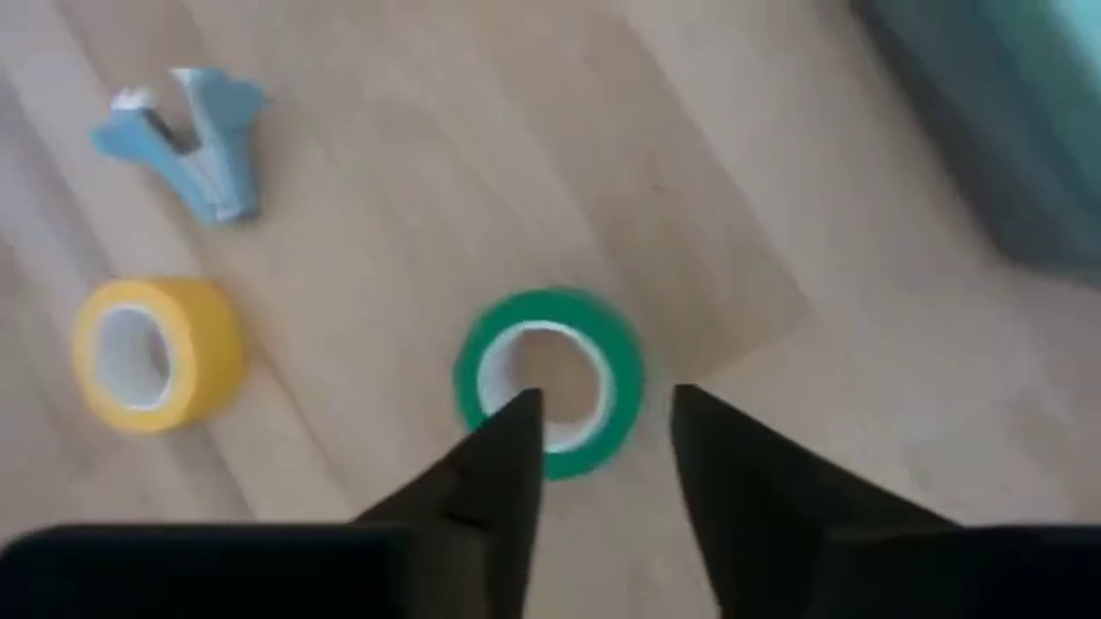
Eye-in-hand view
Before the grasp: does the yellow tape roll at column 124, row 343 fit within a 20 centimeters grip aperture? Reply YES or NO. YES
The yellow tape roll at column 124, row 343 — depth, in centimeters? Depth: 23.2 centimeters.
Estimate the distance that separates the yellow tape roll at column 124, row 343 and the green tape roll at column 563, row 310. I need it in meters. Just about 0.193 meters.
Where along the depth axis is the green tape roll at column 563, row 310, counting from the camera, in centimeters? Looks like 17.6 centimeters.
